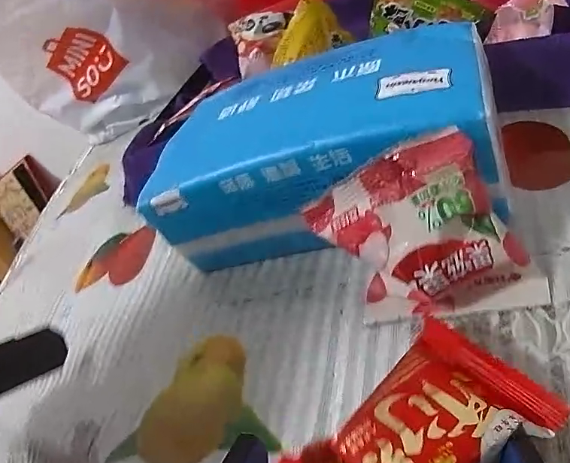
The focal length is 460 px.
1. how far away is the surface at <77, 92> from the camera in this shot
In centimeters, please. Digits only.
48.7
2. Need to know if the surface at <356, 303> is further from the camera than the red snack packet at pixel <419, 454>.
Yes.
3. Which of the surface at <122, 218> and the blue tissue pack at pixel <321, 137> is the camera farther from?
surface at <122, 218>
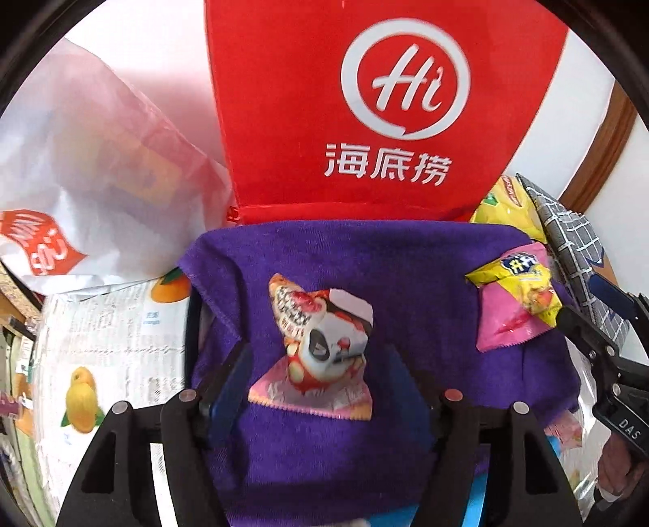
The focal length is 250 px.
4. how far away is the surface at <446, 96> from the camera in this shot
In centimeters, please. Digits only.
10.8
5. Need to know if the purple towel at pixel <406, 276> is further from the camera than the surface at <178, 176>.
Yes.
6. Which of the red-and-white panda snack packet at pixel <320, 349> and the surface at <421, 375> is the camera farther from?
red-and-white panda snack packet at pixel <320, 349>
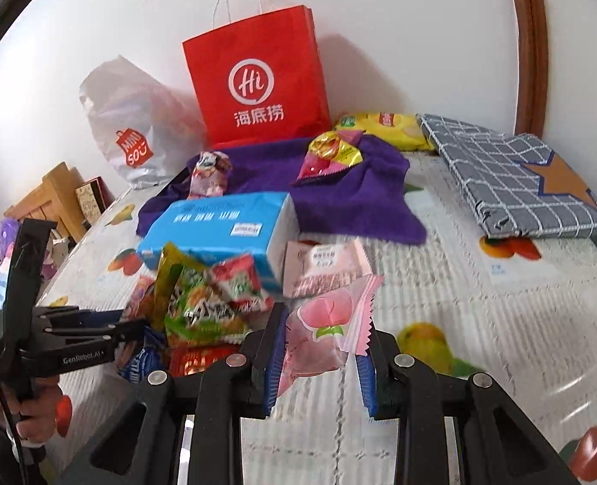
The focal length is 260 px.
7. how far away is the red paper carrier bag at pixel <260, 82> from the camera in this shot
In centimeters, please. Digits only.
37.6
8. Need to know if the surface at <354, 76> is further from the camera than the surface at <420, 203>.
Yes.
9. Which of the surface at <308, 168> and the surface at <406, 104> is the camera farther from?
surface at <406, 104>
